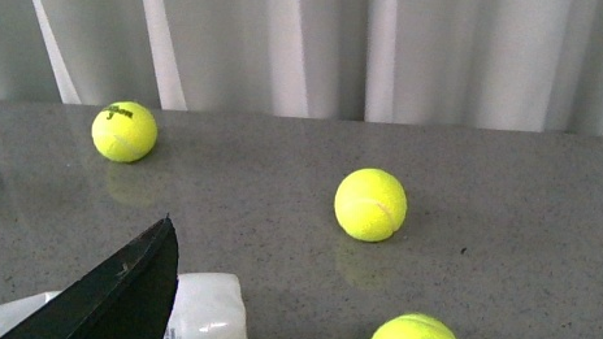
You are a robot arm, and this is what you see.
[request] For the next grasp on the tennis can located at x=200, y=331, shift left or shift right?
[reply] Left.
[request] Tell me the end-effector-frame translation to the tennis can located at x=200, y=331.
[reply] 101 mm left, then 218 mm down, then 146 mm forward.
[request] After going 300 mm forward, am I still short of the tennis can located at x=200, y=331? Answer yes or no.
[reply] No.
